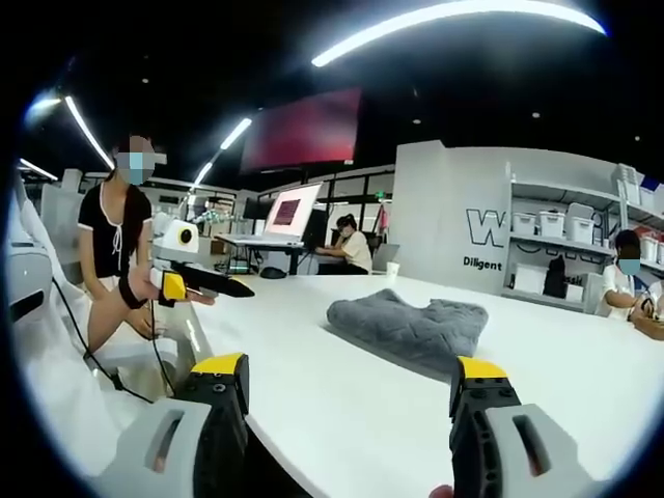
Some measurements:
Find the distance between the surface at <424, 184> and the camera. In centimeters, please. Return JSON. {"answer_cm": 275.3}
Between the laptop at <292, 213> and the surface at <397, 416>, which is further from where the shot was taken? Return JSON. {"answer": "laptop at <292, 213>"}
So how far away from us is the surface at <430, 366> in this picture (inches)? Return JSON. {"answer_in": 9.4}
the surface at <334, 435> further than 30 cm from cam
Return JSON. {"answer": false}
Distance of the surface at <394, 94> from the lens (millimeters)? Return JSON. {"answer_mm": 2014}
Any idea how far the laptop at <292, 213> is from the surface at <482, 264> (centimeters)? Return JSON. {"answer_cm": 245.6}
